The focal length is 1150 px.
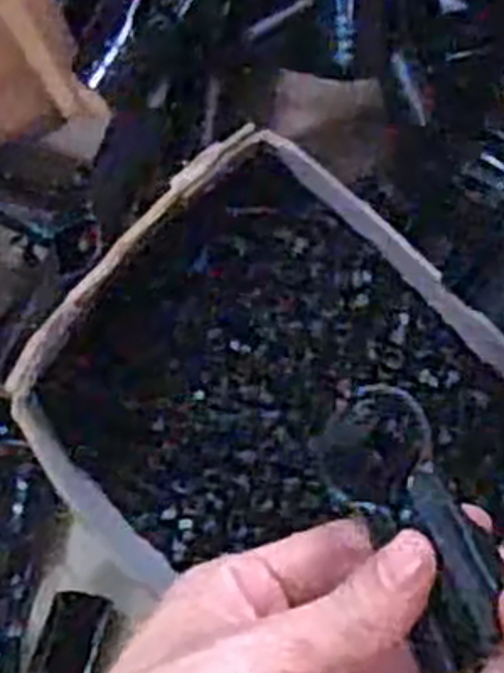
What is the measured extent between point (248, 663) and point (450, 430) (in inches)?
7.97

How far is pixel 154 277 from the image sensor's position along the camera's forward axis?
18.38 inches

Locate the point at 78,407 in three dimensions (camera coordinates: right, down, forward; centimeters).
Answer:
(-6.8, 2.8, 46.8)

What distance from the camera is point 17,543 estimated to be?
20.59 inches

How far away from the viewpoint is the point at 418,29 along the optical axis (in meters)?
0.477

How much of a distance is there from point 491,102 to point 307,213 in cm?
9.8

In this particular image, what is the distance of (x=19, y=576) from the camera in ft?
1.723

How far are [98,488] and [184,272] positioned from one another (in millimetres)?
94

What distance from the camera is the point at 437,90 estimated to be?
488 mm

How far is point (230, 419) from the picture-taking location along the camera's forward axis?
0.487m

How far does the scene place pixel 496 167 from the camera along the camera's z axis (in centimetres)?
49.7

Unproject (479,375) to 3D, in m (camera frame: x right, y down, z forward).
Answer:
(0.099, 0.017, 0.493)

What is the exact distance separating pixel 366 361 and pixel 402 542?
175 millimetres

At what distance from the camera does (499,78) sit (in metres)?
0.485

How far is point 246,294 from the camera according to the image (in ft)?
1.570

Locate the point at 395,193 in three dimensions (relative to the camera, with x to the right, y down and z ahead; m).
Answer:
(0.063, -0.063, 0.501)

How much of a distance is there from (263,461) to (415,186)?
13.6 cm
